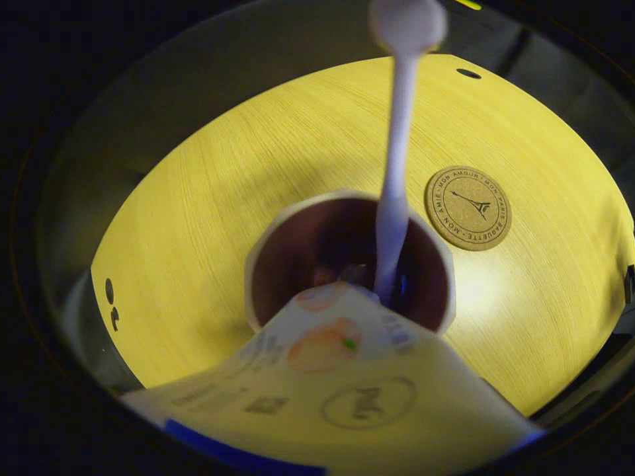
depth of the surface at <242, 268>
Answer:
The camera is separated from the surface at <242, 268> by 18.5 centimetres.
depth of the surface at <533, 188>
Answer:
The camera is separated from the surface at <533, 188> by 14.0 centimetres.
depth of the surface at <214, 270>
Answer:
The camera is separated from the surface at <214, 270> by 19.0 centimetres.
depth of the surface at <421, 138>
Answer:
The camera is separated from the surface at <421, 138> by 18.3 centimetres.
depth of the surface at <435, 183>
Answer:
The camera is separated from the surface at <435, 183> by 16.6 centimetres.
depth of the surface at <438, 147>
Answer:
The camera is separated from the surface at <438, 147> by 17.6 centimetres.
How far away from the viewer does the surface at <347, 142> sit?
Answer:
The distance from the camera to the surface at <347, 142> is 19.9 centimetres.
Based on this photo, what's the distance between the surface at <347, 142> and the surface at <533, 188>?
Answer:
Going straight from the surface at <347, 142> to the surface at <533, 188> covers 22.7 centimetres.
